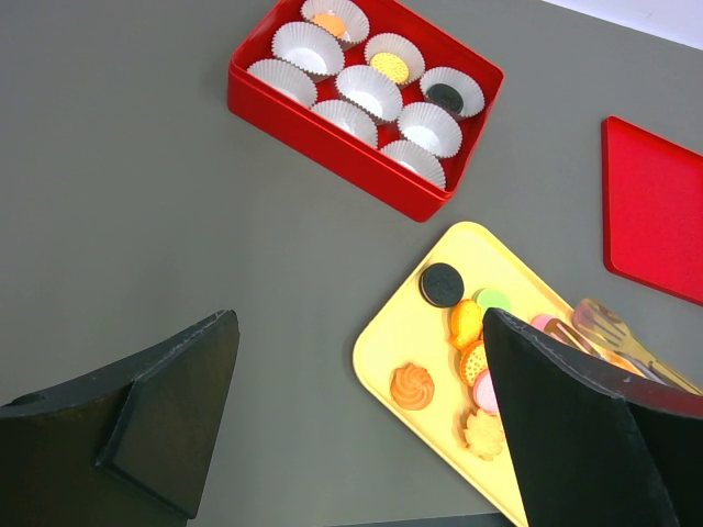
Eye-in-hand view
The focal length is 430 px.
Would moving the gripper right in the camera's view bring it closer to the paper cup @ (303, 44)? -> no
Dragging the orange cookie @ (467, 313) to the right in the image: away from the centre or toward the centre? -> away from the centre
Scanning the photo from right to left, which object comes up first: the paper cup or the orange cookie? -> the orange cookie
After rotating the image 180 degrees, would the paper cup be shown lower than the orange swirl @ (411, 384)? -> yes
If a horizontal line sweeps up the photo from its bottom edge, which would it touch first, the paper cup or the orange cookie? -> the orange cookie
